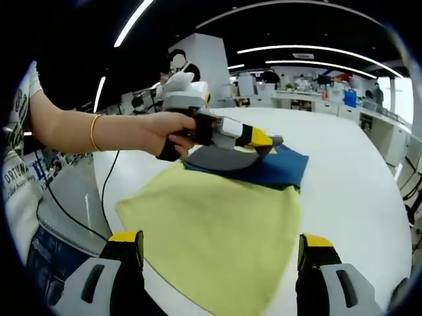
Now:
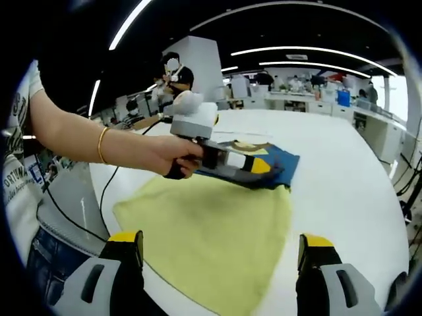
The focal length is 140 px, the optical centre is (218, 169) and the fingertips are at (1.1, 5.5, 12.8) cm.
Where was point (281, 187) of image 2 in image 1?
[290, 188]
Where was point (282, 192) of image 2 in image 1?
[292, 193]
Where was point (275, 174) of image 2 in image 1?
[284, 174]
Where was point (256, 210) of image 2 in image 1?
[263, 210]
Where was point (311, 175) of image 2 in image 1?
[320, 176]
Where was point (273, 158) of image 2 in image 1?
[282, 157]
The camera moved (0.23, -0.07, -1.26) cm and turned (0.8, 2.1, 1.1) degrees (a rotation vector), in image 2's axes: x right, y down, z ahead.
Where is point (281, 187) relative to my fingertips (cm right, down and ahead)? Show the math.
Match in image 1: (290, 188)
Lens distortion: small
Corrected for the turn = (290, 188) rotated by (-0.8, -2.1, -1.1) degrees = (284, 188)
Disparity in x = 284 - 281 = 3 px, too small to triangulate
Estimated depth: about 24.2 cm
Right of the camera: about 11.7 cm
Down from the camera: about 3.5 cm
From the fingertips = (right, down, depth) - fingertips = (11.7, 3.5, 24.2) - (1.1, 5.5, 12.8) = (10.6, -2.0, 11.4) cm
Is that point where the fingertips would close? no
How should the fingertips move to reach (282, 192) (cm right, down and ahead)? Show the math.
Match in image 1: (292, 193)
Lens distortion: too large to triangulate
Estimated depth: about 23.2 cm
Right of the camera: about 11.6 cm
Down from the camera: about 4.2 cm
From the fingertips = (right, down, depth) - fingertips = (11.6, 4.2, 23.2) - (1.1, 5.5, 12.8) = (10.5, -1.3, 10.4) cm
Is that point where the fingertips would close? no
